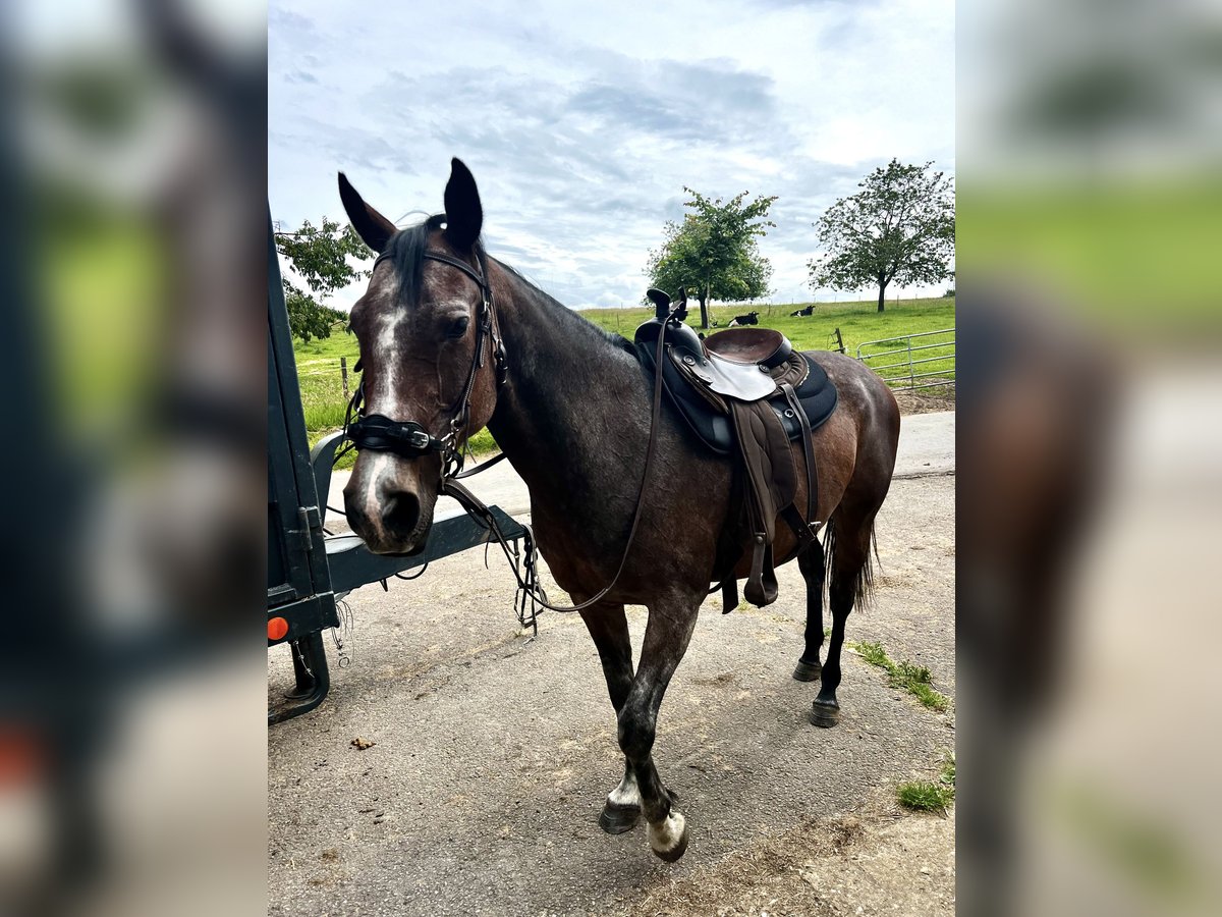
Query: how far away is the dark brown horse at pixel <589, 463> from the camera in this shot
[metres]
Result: around 1.915 m
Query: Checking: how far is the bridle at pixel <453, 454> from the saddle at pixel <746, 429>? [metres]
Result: around 0.895 m
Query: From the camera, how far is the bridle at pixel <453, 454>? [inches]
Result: around 66.7 in
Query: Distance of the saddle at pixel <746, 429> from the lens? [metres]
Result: around 2.165 m
